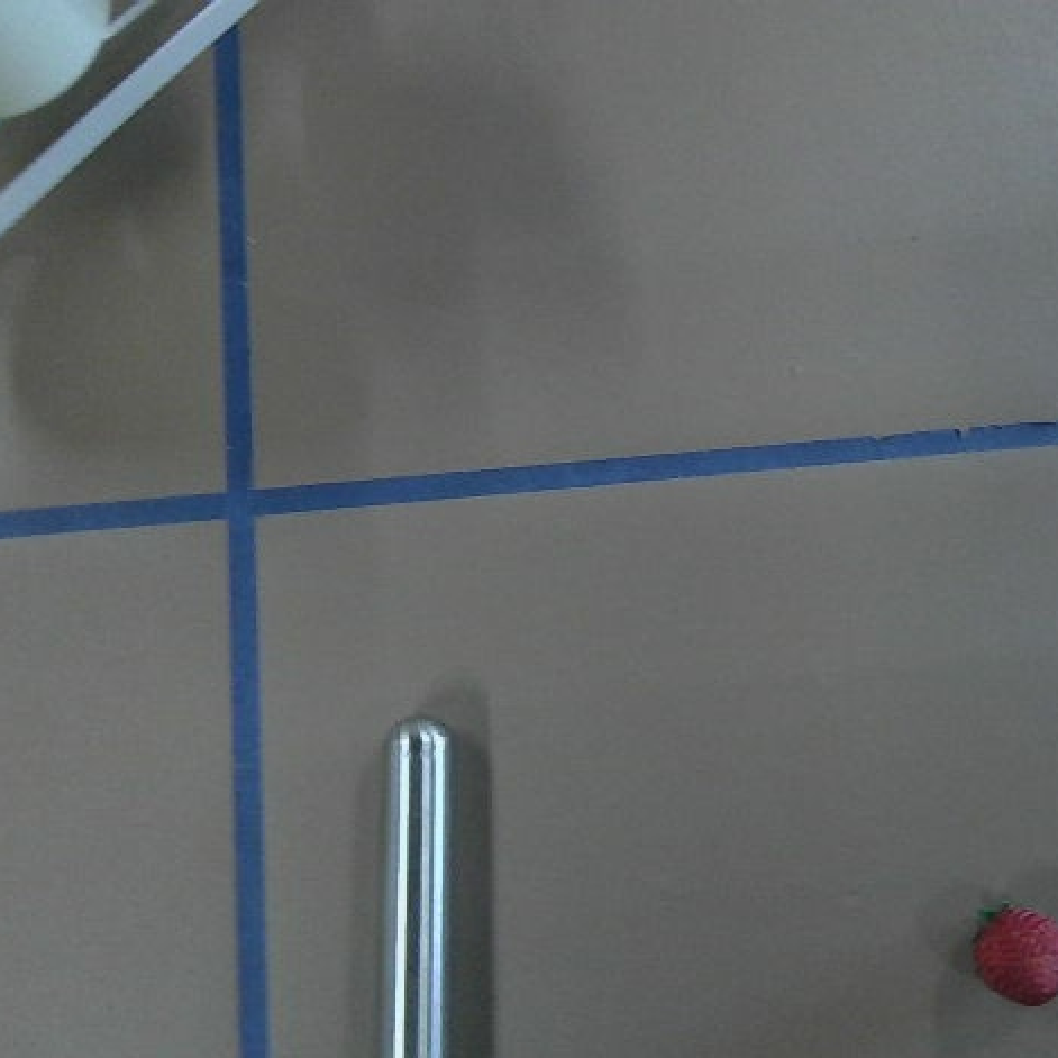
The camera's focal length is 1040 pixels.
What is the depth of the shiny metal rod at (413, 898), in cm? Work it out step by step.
Physical span ~ 2.1 cm
Edges: (384, 898), (447, 899)
Span in pixels = sqrt((447 - 384)**2 + (899 - 898)**2) = 63 px
Distance from the camera = focal length * physical span / span in pixels = 1040 * 2.1 / 63 = 34.7 cm
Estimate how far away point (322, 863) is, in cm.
35.9
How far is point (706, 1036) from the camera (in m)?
0.357
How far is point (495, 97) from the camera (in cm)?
40.2
